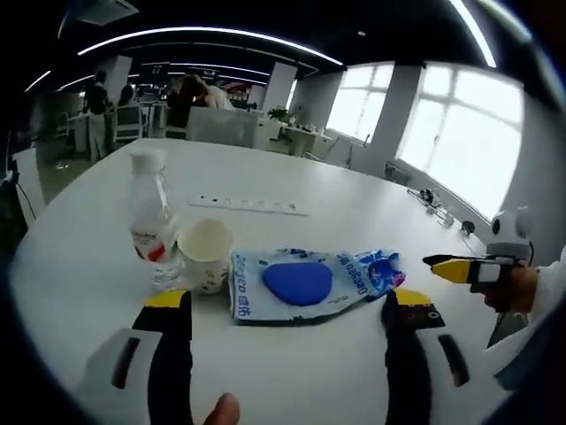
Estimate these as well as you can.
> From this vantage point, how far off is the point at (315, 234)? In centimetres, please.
roughly 40.8 cm
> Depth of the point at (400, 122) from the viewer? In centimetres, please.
roughly 224.5 cm
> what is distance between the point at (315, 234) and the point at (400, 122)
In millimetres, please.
roughly 2825 mm
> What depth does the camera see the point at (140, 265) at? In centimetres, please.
roughly 20.3 cm
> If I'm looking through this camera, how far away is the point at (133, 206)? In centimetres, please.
roughly 12.8 cm
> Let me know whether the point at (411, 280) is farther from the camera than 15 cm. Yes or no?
yes
